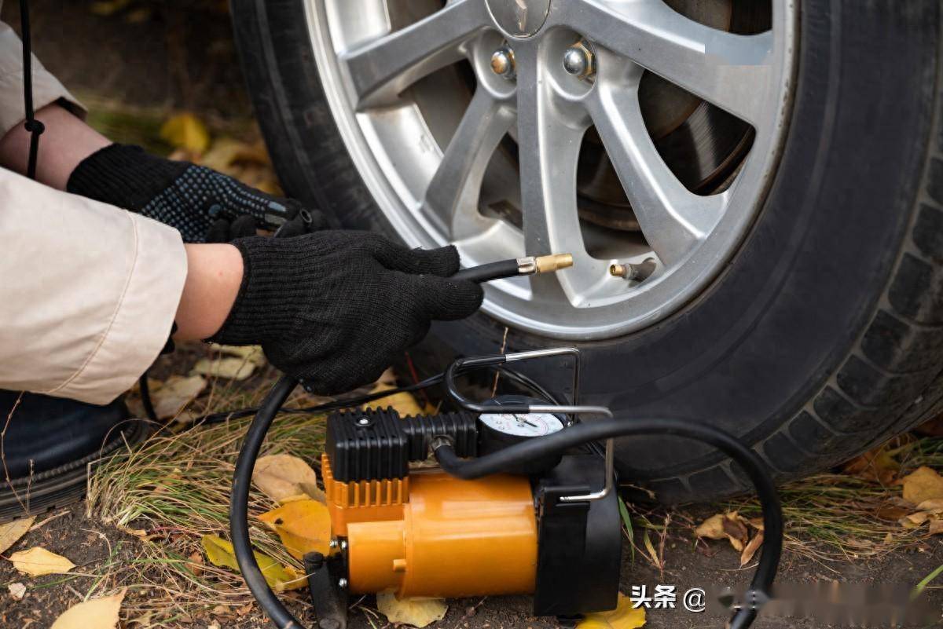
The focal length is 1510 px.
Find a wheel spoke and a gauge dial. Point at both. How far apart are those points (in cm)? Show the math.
Wheel spoke: pixel (551, 181), depth ≈ 101.7 cm
Gauge dial: pixel (522, 422), depth ≈ 90.4 cm
Difference in the image plane ≈ 15.7 cm
Depth difference = 101.7 - 90.4 = 11.3 cm
Straight-line distance = √(difference in the image plane² + depth difference²) = √(15.7² + 11.3²) = 19.3 cm
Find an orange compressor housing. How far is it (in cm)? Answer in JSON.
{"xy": [437, 533], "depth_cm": 87.7}
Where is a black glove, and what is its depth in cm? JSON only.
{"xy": [341, 304], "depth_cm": 93.9}
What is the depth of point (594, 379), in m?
0.994
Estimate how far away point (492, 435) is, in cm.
89.4
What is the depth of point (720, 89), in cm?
90.3
